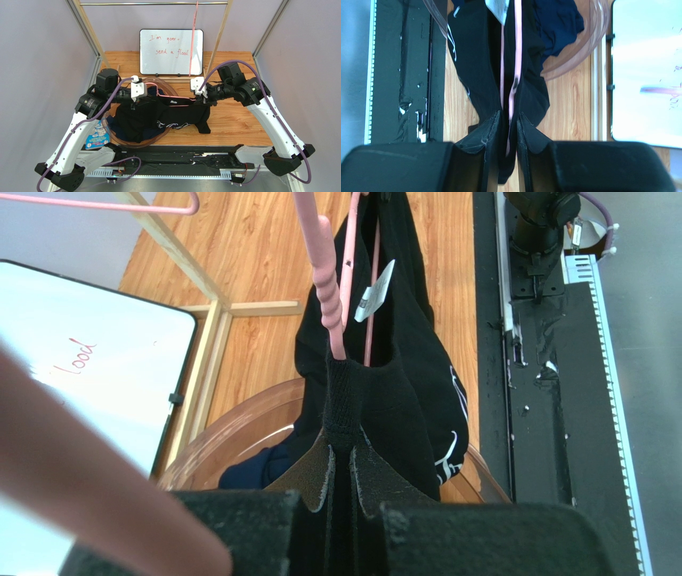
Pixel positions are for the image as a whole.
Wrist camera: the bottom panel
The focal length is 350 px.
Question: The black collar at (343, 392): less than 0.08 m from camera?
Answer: no

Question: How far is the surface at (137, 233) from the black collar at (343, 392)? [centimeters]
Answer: around 86.3 cm

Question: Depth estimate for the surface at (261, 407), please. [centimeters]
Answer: around 42.3 cm

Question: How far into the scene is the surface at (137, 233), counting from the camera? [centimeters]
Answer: around 76.3 cm

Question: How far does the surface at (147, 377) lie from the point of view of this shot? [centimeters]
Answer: around 54.3 cm

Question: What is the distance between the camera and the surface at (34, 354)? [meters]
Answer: around 0.495 m

